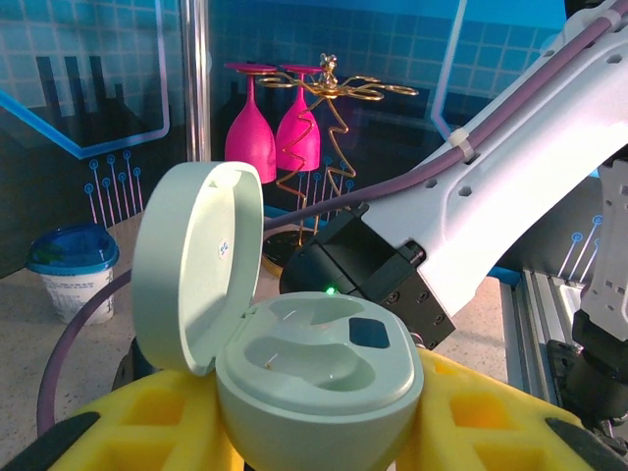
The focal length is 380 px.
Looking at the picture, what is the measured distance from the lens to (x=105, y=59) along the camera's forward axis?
0.62 meters

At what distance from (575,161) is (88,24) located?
0.68 meters

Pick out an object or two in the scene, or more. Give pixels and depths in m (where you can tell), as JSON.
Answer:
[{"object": "lid", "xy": [191, 260]}, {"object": "pale green charging case", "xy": [324, 378], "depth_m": 0.068}]

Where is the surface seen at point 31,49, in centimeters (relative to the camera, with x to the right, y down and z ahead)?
(-38.6, -25.4, 51.8)

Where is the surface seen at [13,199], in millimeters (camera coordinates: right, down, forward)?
(-432, -51, 543)

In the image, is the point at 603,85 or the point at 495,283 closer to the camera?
the point at 603,85

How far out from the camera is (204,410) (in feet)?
0.21

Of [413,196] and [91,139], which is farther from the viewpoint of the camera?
[91,139]

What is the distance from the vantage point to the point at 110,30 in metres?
0.62

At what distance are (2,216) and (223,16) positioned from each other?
0.53m

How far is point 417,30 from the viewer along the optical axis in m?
0.64

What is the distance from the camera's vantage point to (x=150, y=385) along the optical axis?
0.07 m

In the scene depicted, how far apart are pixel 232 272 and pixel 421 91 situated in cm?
66.5

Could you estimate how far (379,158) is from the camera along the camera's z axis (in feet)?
2.47

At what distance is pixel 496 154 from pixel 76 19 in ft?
2.12

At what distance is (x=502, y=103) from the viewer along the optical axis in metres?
0.19

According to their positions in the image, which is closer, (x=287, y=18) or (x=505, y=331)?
(x=505, y=331)

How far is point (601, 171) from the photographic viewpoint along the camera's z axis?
0.29 m
